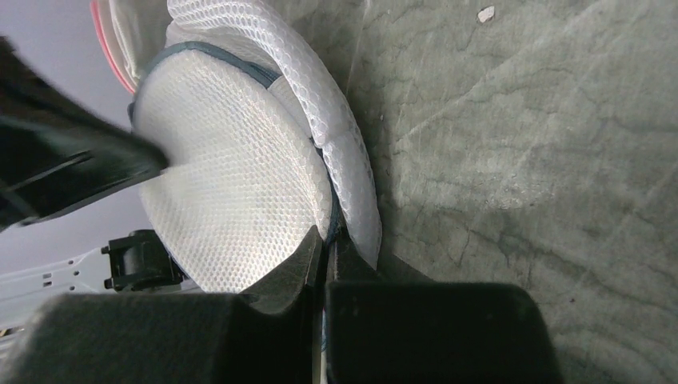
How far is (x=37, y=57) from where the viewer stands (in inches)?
22.90

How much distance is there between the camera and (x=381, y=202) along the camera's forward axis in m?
0.127

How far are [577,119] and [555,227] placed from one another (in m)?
0.022

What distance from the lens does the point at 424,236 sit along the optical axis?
0.108 metres

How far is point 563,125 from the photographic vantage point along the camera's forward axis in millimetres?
66

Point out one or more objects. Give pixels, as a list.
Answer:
- round white mesh laundry bag [232,184]

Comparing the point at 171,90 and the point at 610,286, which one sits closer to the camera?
the point at 610,286

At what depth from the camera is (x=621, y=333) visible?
0.205ft

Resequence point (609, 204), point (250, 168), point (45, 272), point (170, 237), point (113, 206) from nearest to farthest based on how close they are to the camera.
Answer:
point (609, 204) → point (250, 168) → point (170, 237) → point (45, 272) → point (113, 206)

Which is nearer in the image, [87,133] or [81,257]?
[87,133]

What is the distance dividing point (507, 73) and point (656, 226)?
40 millimetres

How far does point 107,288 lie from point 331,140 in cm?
46.9

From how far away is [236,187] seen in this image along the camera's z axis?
0.565 feet

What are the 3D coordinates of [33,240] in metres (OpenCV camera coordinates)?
(-0.601, 0.096, 0.660)

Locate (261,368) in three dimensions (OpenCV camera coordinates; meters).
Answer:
(-0.011, 0.023, 0.044)

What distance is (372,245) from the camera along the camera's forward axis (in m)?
0.122

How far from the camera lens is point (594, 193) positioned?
63mm

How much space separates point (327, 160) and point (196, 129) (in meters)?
0.089
